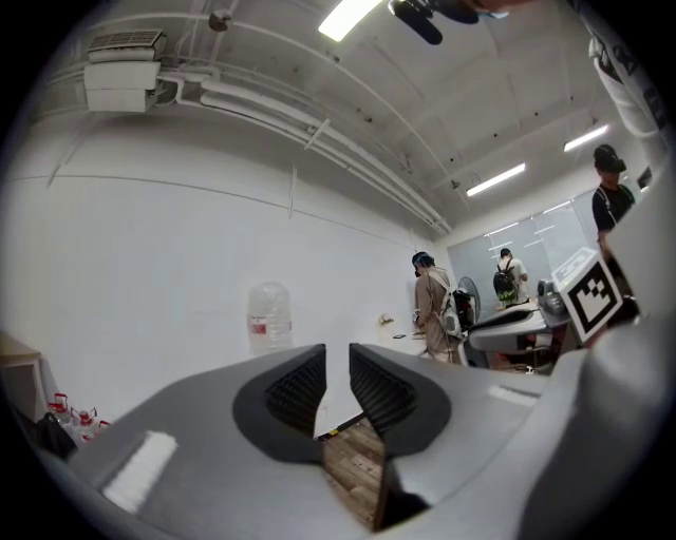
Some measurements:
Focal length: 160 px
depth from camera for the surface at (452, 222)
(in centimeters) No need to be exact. 359
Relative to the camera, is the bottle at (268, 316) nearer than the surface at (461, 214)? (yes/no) yes
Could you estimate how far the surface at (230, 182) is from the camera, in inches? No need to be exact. 45
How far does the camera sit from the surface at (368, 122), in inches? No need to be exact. 77
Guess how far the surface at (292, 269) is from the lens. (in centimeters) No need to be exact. 131
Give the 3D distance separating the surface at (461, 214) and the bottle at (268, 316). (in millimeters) 4633
